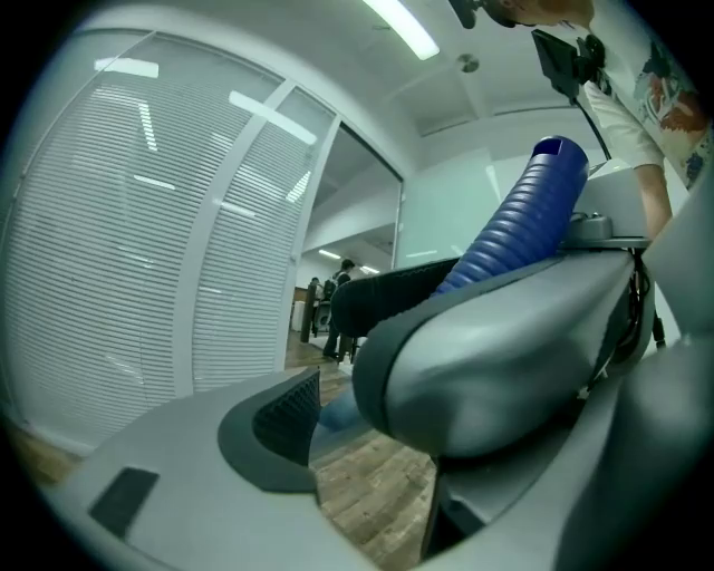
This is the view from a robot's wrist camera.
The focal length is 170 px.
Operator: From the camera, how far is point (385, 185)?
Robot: 270.1 cm.
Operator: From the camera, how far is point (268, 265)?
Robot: 82.5 cm.
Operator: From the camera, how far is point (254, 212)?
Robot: 76.5 cm.
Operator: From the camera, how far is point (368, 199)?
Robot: 297.1 cm.
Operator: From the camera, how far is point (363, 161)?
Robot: 298.8 cm.
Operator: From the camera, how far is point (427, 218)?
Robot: 148.0 cm.
